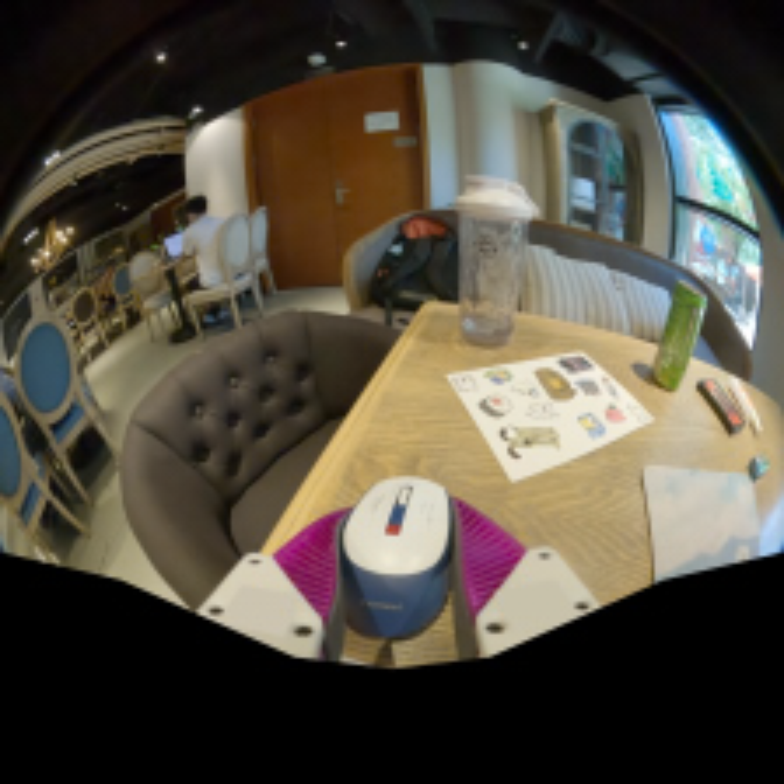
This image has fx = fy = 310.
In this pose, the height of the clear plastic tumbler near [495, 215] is 209 mm.
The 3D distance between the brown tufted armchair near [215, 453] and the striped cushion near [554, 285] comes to 1137 mm.
